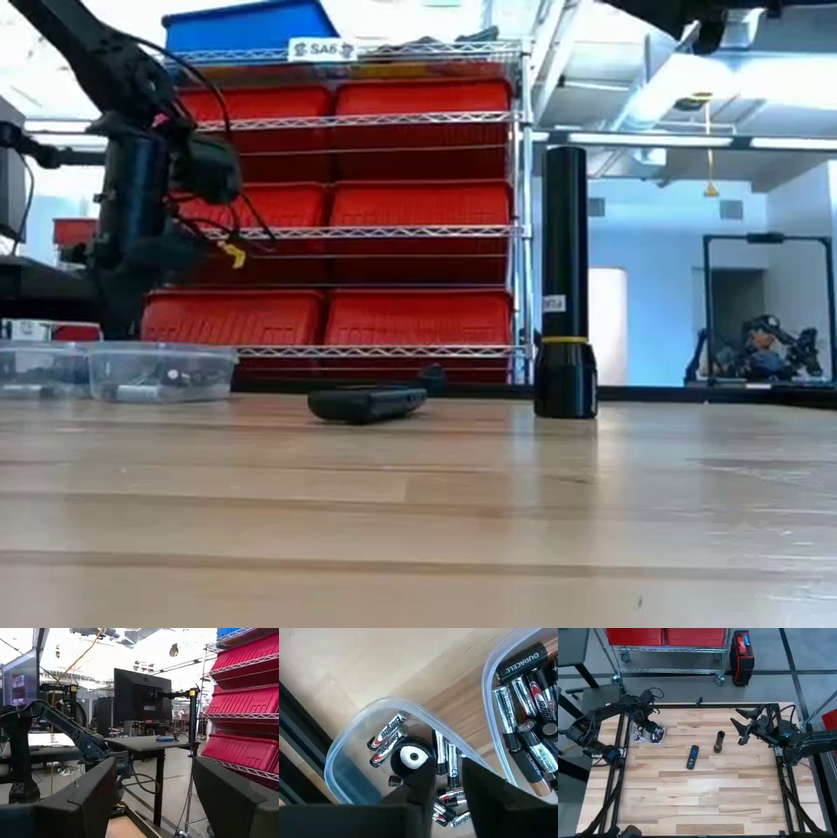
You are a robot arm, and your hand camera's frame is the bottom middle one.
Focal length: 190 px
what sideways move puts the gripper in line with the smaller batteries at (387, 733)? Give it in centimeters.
I'd say 5.2 centimeters to the left.
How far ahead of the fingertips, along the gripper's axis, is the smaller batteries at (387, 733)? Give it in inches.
Around 2.5 inches forward.
